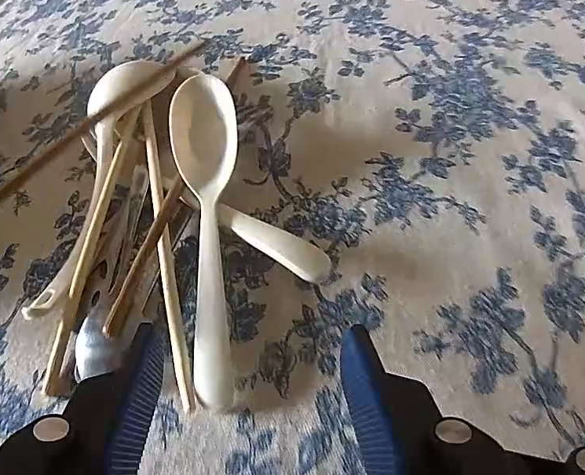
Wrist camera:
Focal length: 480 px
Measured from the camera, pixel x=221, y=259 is 7.5 inches away.
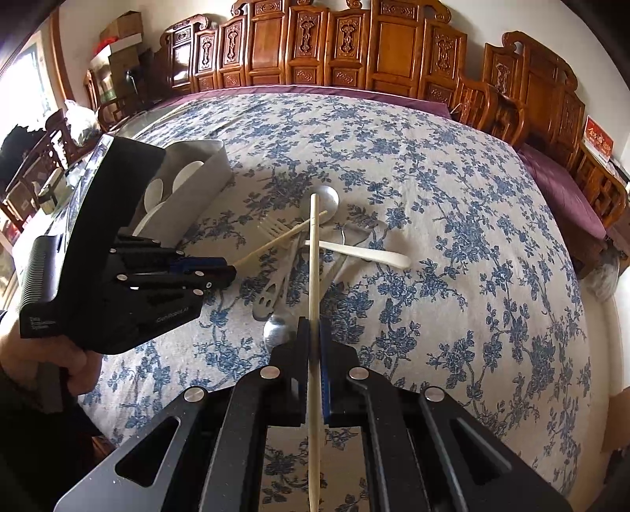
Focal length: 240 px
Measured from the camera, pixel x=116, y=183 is 2.9 inches away.
